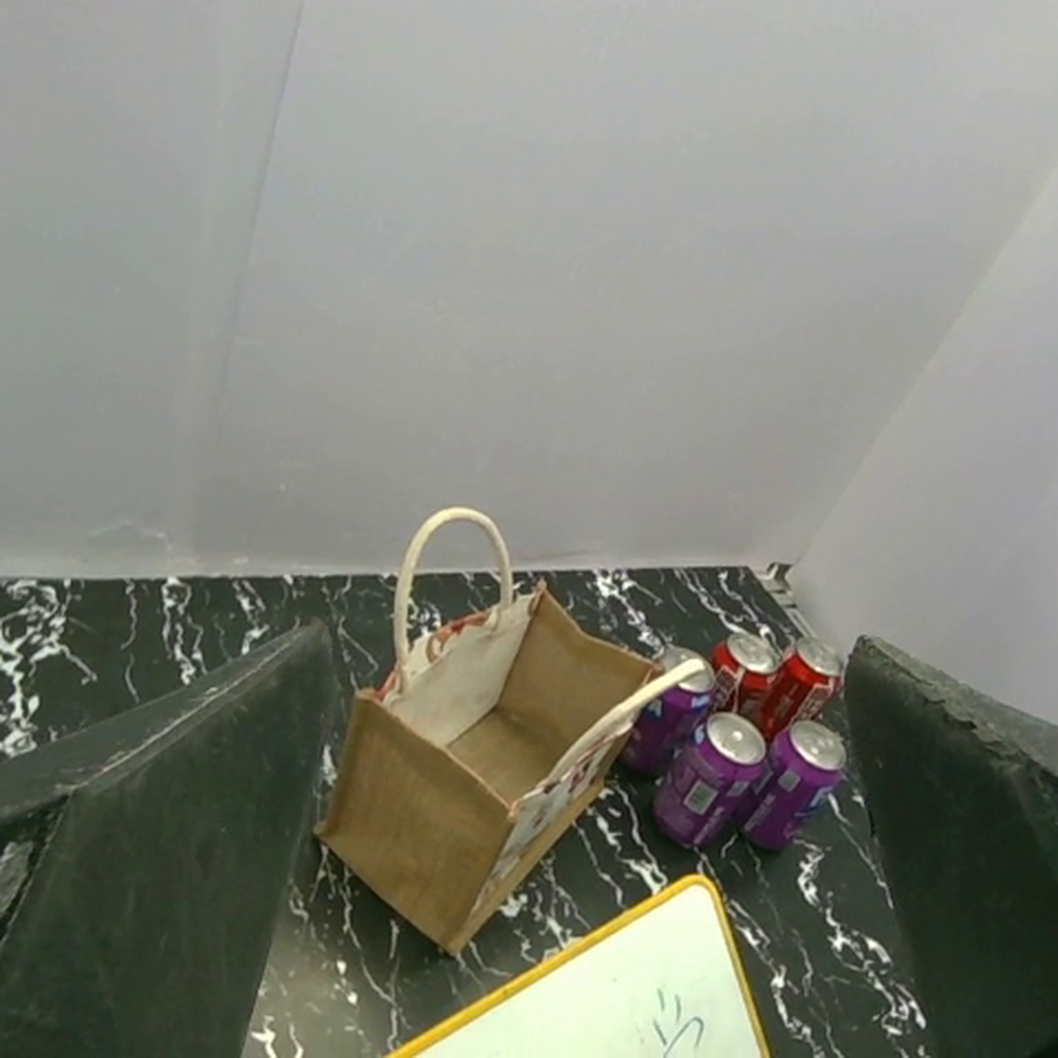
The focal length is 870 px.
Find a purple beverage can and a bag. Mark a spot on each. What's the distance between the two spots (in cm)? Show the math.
Purple beverage can: pixel (666, 721), depth ≈ 76.9 cm
Bag: pixel (494, 728), depth ≈ 78.4 cm
Offset across the image ≈ 15.5 cm
Depth offset = 78.4 − 76.9 = 1.5 cm
Distance = √(offset across the image² + depth offset²) = √(15.5² + 1.5²) = 15.6 cm
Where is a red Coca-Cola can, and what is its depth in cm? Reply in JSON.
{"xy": [810, 682], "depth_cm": 84.4}
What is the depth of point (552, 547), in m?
1.012
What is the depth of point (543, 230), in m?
0.766
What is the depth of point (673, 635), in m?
1.004
